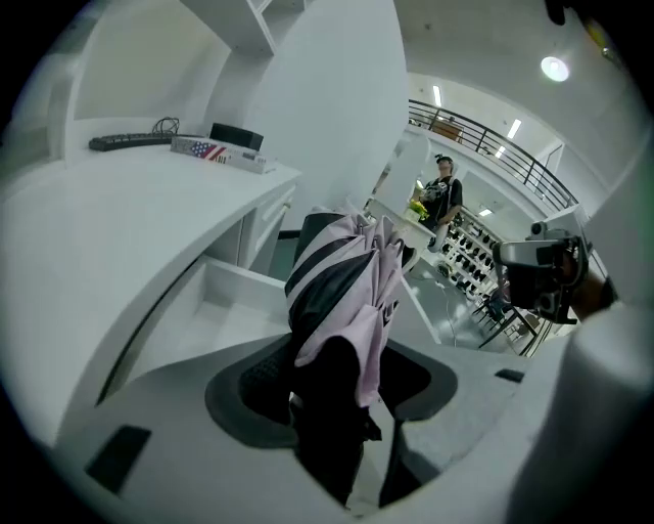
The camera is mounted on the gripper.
Measured from the camera, the umbrella at x=342, y=287 is 9.3 centimetres away.
Seen from the camera, point x=301, y=268 lies at a depth of 10.5 centimetres.
The distance between the camera and point x=257, y=222 comes out to 23.7 centimetres.
Point x=466, y=190 sits deeper in the scene than point x=247, y=165, by 258.7 centimetres.
